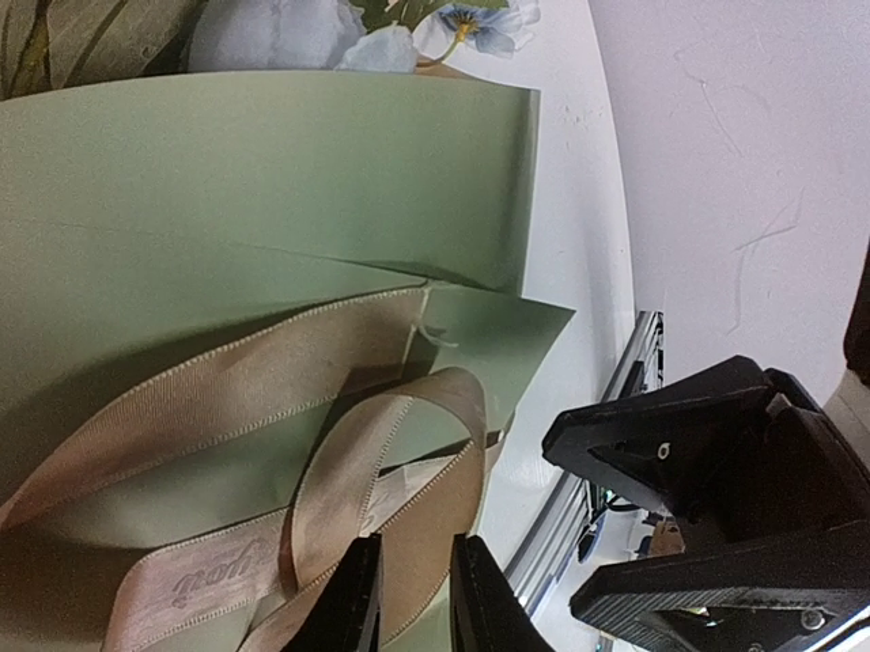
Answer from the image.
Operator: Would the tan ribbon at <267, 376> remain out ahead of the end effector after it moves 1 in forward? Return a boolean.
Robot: False
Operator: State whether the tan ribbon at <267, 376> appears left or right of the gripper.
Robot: The tan ribbon at <267, 376>? left.
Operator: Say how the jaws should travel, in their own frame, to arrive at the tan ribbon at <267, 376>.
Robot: Go 1.2 in to the left, 1.6 in up and 0.4 in forward.
